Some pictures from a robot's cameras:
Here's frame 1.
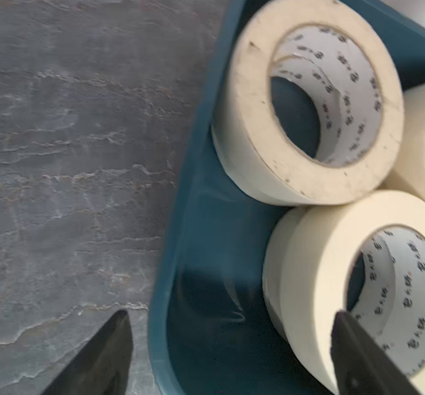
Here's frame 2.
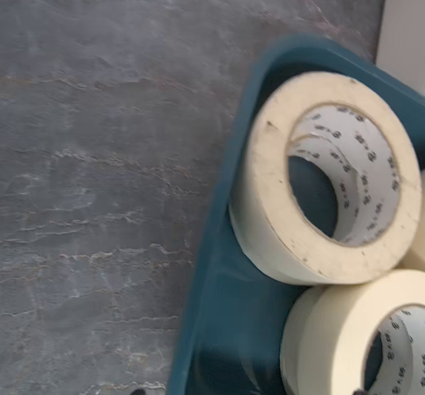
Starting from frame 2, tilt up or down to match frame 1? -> down
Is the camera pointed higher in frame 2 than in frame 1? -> yes
